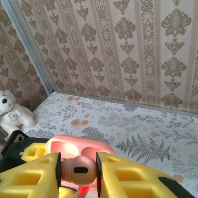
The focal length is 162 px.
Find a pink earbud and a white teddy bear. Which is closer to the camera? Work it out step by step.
Pink earbud: pixel (79, 170), depth ≈ 8.4 cm
White teddy bear: pixel (6, 109), depth ≈ 65.8 cm
Compare the depths: 8.4 < 65.8
Closer to the camera: pink earbud
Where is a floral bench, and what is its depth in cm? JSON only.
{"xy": [141, 132], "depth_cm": 54.1}
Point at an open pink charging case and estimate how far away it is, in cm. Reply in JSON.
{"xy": [67, 144], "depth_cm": 13.9}
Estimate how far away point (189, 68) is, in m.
0.476
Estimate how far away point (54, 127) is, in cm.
69.0
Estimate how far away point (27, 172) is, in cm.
7.0
